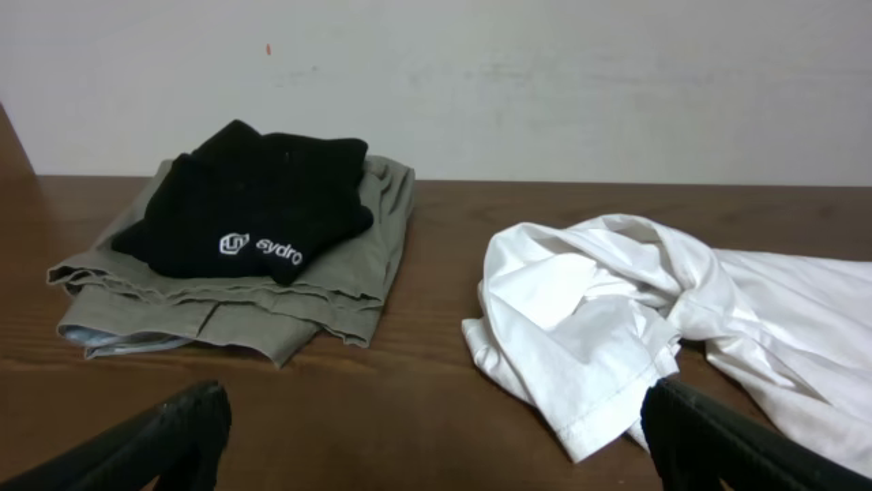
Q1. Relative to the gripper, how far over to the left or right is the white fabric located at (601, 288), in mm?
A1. right: 129

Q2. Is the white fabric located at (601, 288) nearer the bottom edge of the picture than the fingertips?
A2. no

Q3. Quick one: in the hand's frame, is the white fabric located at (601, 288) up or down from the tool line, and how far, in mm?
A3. down: 112

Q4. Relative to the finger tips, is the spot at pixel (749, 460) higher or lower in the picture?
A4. lower

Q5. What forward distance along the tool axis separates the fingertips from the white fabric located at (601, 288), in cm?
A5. 23.0

